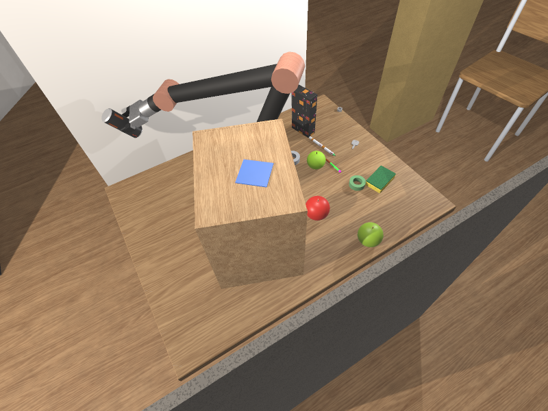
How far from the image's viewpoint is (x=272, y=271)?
0.931 meters

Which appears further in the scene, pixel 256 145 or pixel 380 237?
pixel 380 237

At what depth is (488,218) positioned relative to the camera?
0.734 metres

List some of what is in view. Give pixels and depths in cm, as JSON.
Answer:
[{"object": "tile", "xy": [254, 173], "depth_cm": 78.7}, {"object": "box", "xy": [304, 111], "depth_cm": 124.1}, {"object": "can", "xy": [119, 122], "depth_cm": 117.2}, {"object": "sponge", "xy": [380, 179], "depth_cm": 115.2}]

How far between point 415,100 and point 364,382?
1.709 metres

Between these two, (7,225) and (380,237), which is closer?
(380,237)

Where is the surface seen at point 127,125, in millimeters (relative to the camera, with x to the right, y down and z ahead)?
(-512, -278, 1167)

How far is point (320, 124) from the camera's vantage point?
136.9 centimetres

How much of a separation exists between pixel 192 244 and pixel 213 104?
2.150 ft

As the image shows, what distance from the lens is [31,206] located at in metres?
2.176

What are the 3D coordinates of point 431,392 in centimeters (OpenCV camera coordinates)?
(68.8, 81.6, 145.9)

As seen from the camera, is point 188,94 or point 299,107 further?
point 299,107

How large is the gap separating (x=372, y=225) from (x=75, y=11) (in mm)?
1052

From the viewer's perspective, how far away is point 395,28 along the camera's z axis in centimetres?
187.7

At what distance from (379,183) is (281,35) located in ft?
2.399

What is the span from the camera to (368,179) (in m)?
1.154

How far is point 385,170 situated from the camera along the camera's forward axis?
3.847 ft

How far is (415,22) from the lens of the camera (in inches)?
69.02
